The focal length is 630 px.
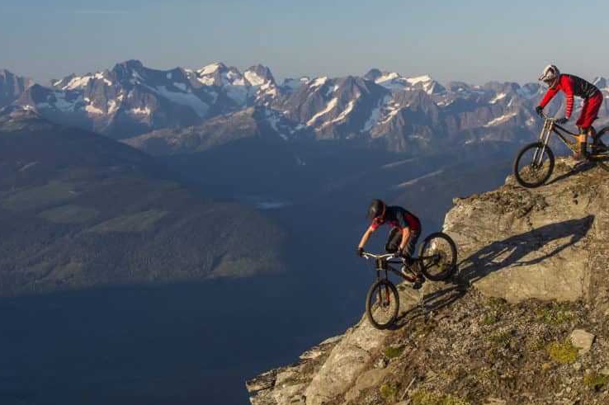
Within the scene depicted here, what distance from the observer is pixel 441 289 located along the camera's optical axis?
2350 cm

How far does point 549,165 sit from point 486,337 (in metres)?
9.57

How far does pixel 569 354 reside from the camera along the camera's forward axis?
18.3 meters

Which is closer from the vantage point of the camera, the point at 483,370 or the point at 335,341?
the point at 483,370

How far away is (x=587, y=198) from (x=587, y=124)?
309cm

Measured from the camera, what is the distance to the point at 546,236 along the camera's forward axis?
2335cm

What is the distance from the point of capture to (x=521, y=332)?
65.4 ft

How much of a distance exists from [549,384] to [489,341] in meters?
2.70

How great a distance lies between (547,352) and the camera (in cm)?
1874

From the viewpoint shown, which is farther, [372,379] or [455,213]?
[455,213]

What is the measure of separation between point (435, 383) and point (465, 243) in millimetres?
7071

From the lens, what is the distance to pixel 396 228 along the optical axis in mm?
22884

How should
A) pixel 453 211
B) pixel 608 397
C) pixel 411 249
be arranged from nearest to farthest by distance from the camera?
1. pixel 608 397
2. pixel 411 249
3. pixel 453 211

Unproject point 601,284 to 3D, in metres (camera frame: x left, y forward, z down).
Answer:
(-9.87, 20.67, 2.72)

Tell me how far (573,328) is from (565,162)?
32.9 ft

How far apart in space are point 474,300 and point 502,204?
17.4 ft

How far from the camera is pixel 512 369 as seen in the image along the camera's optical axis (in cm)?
1858

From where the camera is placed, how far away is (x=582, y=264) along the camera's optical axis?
21505 millimetres

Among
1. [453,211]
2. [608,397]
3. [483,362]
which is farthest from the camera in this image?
[453,211]

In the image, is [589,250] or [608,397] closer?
[608,397]

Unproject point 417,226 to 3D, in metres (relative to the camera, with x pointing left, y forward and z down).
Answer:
(-4.11, 22.74, 0.87)

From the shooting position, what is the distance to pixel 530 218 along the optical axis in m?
24.5

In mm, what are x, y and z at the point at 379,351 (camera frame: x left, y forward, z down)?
(-2614, 22010, 5197)
